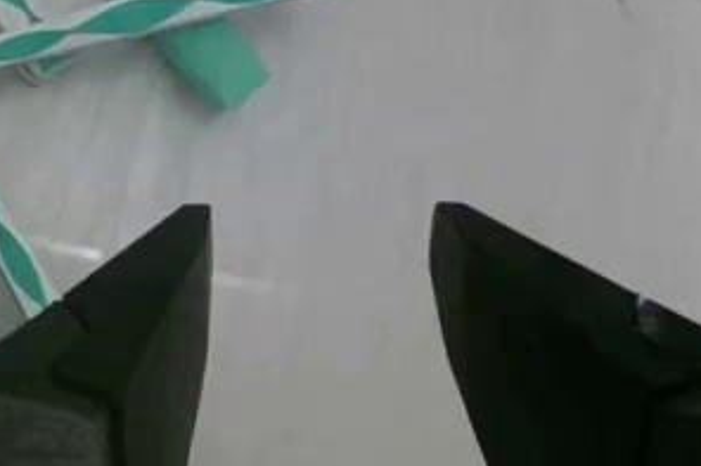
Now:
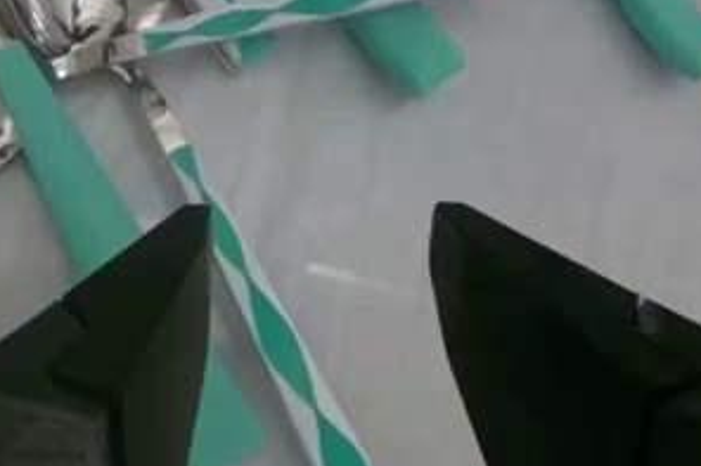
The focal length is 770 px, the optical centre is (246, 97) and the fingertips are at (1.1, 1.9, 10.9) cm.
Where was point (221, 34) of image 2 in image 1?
[13, 57]
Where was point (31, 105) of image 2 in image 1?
out of view
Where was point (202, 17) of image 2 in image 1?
out of view
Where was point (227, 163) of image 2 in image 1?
[27, 192]
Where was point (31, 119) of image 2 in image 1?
out of view
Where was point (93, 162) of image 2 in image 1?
out of view
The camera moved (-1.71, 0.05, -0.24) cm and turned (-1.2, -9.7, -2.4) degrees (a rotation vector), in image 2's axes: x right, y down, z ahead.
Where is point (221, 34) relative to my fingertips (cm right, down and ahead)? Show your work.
Match in image 1: (13, 57)
Lens distortion: small
Corrected for the turn = (13, 57) rotated by (1.2, 9.7, 2.4) degrees = (151, 36)
Parallax in x = 151 - 221 = -70 px
Pixels from centre = 151 - 246 = -95 px
Depth = (focal length * move right - pixels from centre * move ahead) / parallax = (770 * (-1.71) - (-95) * (-0.24)) / (-70) = (-1316.7 - 22.8) / (-70) = -1339.5 / (-70) = 19.1 cm
Right of the camera = (x - centre x) * depth / focal length = (221 - 246) * 19.1 / 770 = -0.6 cm
Down from the camera = (y - centre y) * depth / focal length = (34 - 97) * 19.1 / 770 = -1.6 cm
From the fingertips = (right, down, depth) - fingertips = (-0.6, -1.6, 19.1) - (1.1, 1.9, 10.9) = (-1.7, -3.5, 8.2) cm
Between the fingers? no
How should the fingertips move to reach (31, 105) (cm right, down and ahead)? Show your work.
Match in image 1: out of view, so can't triangulate
Estimated depth: about 17.7 cm
Right of the camera = (x - centre x) * depth / focal length = (31 - 246) * 17.7 / 770 = -4.9 cm
Down from the camera = (y - centre y) * depth / focal length = (105 - 97) * 17.7 / 770 = 0.2 cm
From the fingertips = (right, down, depth) - fingertips = (-4.9, 0.2, 17.7) - (1.1, 1.9, 10.9) = (-6.0, -1.7, 6.8) cm
Between the fingers? no
